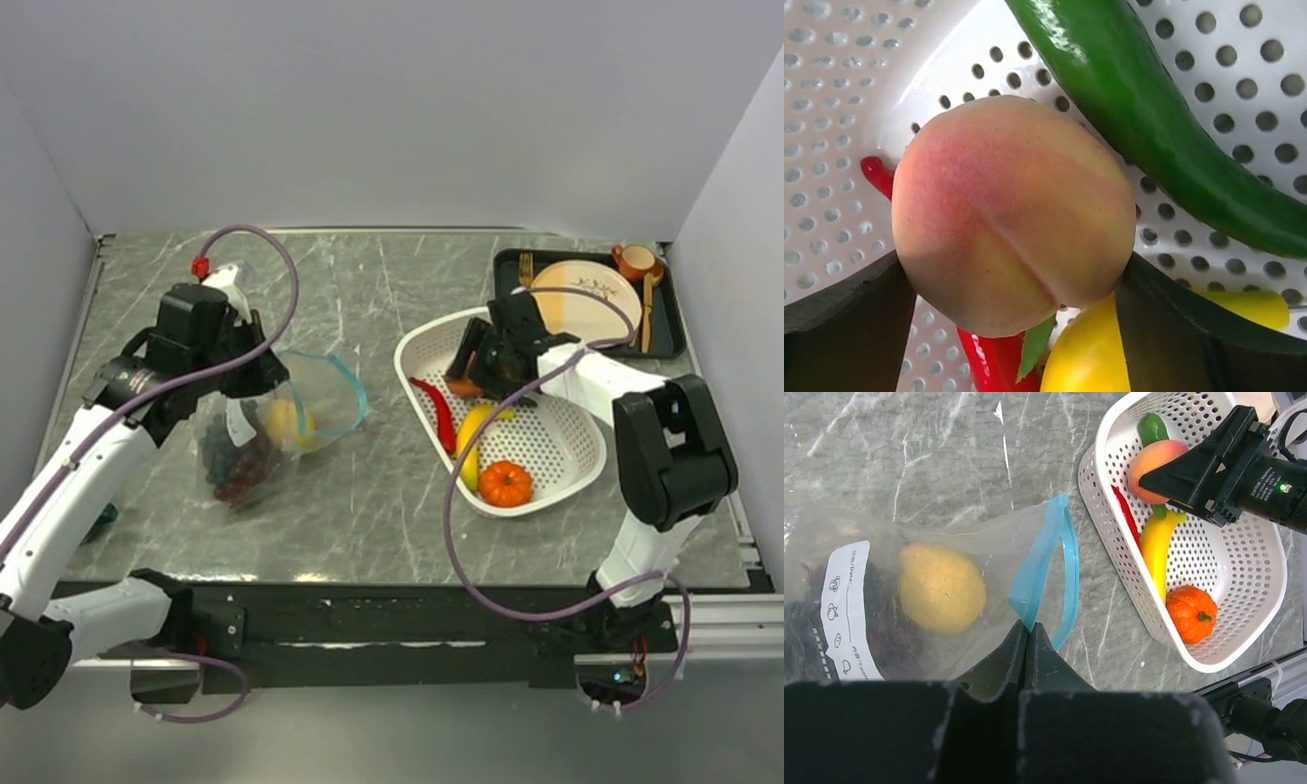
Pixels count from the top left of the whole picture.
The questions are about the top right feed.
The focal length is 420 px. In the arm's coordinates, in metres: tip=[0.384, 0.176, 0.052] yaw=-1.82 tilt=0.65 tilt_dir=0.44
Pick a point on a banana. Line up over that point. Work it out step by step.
Banana: pixel (1086, 389)
Where the gripper would land: (1014, 256)
Error right in the image ≈ 0.029 m
Error up in the image ≈ -0.049 m
Image right, in the arm's axes = (cos(yaw), sin(yaw)) = (cos(-1.82), sin(-1.82)) = (-0.247, -0.969)
Image up, in the arm's axes = (-sin(yaw), cos(yaw)) = (0.969, -0.247)
Move = error right × image right + error up × image up = 0.029 × (-0.247, -0.969) + (-0.049) × (0.969, -0.247) = (-0.055, -0.016) m
Target = tip + move = (0.384, 0.176) + (-0.055, -0.016) = (0.329, 0.160) m
Distance to move = √((-0.055)² + (-0.016)²) = 0.057 m
Lined up before moving (within 0.02 m)? 0.057 ≥ 0.02, so no
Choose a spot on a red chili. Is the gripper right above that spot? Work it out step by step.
Red chili: pixel (1001, 389)
Where the gripper would land: (1014, 256)
Error right in the image ≈ -0.011 m
Error up in the image ≈ -0.073 m
Image right, in the arm's axes = (cos(yaw), sin(yaw)) = (cos(-1.82), sin(-1.82)) = (-0.247, -0.969)
Image up, in the arm's axes = (-sin(yaw), cos(yaw)) = (0.969, -0.247)
Move = error right × image right + error up × image up = -0.011 × (-0.247, -0.969) + (-0.073) × (0.969, -0.247) = (-0.068, 0.029) m
Target = tip + move = (0.384, 0.176) + (-0.068, 0.029) = (0.316, 0.205) m
Distance to move = √((-0.068)² + 0.029²) = 0.074 m
Lined up (within 0.02 m)? 0.074 ≥ 0.02, so no
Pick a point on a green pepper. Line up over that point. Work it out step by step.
Green pepper: pixel (1160, 90)
Where the gripper would land: (1014, 256)
Error right in the image ≈ 0.044 m
Error up in the image ≈ 0.059 m
Image right, in the arm's axes = (cos(yaw), sin(yaw)) = (cos(-1.82), sin(-1.82)) = (-0.247, -0.969)
Image up, in the arm's axes = (-sin(yaw), cos(yaw)) = (0.969, -0.247)
Move = error right × image right + error up × image up = 0.044 × (-0.247, -0.969) + 0.059 × (0.969, -0.247) = (0.046, -0.057) m
Target = tip + move = (0.384, 0.176) + (0.046, -0.057) = (0.430, 0.119) m
Distance to move = √(0.046² + (-0.057)²) = 0.073 m
Lined up before moving (within 0.02 m)? 0.073 ≥ 0.02, so no
